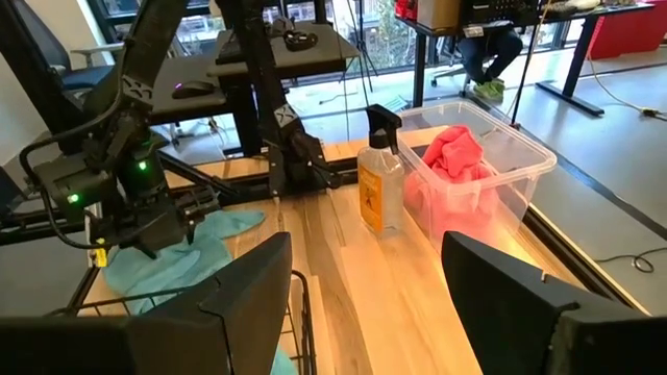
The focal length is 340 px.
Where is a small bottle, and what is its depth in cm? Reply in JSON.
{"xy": [378, 161], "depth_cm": 50.9}
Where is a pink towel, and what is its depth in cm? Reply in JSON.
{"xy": [445, 211], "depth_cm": 51.4}
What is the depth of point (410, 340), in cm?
43.0
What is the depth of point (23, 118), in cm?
283.5
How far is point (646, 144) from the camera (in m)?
2.328
